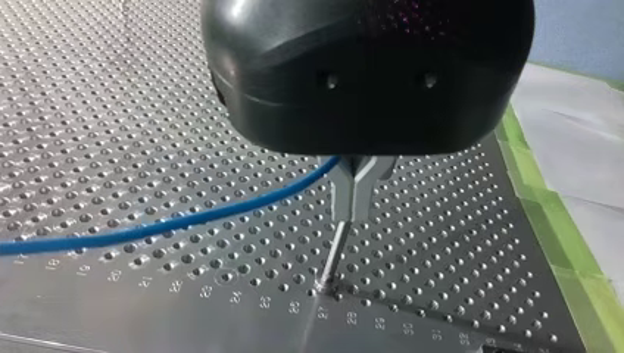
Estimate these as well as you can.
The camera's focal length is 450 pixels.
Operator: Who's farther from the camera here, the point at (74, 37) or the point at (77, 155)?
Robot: The point at (74, 37).
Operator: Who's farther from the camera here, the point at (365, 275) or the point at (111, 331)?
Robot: The point at (365, 275).
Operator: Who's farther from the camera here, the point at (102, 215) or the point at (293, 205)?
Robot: The point at (293, 205).
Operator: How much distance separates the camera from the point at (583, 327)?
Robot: 341 mm.
